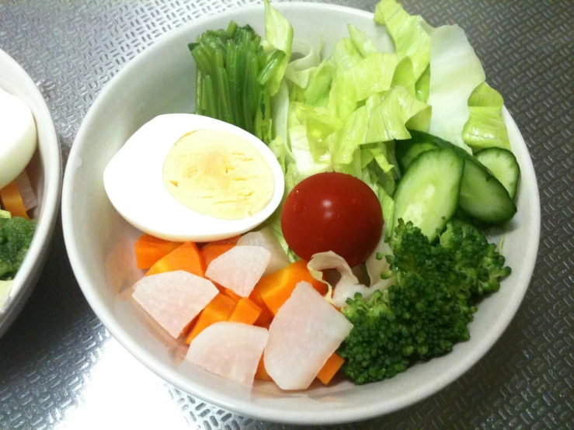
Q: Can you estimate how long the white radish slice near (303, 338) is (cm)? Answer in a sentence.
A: I make the white radish slice near (303, 338) about 2.8 centimetres.
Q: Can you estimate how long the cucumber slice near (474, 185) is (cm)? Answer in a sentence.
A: I make the cucumber slice near (474, 185) about 4.0 centimetres.
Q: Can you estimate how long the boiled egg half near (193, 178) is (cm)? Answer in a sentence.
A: I make the boiled egg half near (193, 178) about 5.9 centimetres.
